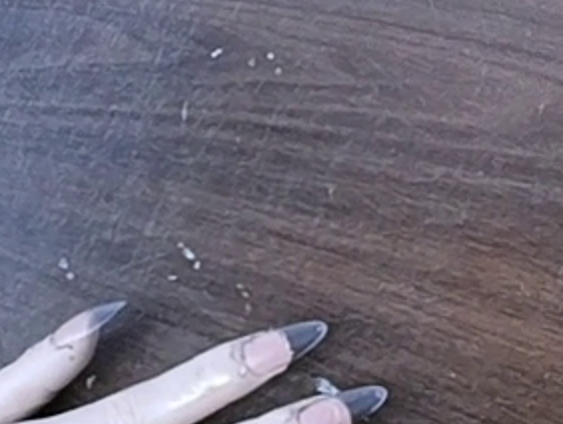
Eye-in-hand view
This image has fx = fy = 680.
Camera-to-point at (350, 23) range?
About 219mm
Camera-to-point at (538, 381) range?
About 153mm
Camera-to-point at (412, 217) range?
About 183mm
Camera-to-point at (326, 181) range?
About 198mm
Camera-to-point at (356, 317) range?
About 177mm
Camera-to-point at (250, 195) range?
About 206mm
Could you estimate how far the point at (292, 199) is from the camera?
About 199mm
